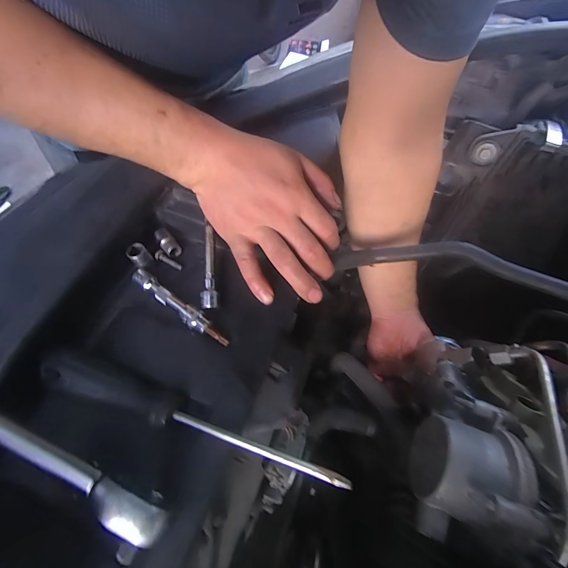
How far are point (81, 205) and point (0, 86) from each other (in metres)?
0.131

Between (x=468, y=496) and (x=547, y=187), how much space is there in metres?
0.514

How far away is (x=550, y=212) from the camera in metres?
0.496

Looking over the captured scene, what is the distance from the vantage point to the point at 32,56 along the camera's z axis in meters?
0.193

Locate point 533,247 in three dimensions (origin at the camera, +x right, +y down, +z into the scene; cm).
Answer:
(41.1, -6.0, 50.3)

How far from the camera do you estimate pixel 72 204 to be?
32.1 cm

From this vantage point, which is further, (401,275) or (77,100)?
(401,275)

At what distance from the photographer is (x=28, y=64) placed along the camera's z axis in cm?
19.4

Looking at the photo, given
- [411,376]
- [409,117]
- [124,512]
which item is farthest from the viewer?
[411,376]

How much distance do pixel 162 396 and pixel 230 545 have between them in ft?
0.474

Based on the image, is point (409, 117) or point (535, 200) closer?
point (409, 117)

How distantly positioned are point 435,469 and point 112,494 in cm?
22.2

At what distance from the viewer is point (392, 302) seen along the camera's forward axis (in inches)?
14.79

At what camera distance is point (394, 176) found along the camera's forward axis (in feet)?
0.920

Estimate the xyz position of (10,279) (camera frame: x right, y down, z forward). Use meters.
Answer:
(-0.253, -0.004, 0.282)

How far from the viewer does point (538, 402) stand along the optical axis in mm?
285

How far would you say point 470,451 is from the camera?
228 mm

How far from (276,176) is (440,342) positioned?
9.99 inches

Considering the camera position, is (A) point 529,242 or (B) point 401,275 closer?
(B) point 401,275

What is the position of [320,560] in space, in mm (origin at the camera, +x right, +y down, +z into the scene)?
(39, 294, 324)

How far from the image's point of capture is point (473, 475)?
0.715ft

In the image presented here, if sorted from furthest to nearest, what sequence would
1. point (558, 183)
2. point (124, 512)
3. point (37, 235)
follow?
point (558, 183) > point (37, 235) > point (124, 512)

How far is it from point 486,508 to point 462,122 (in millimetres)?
348
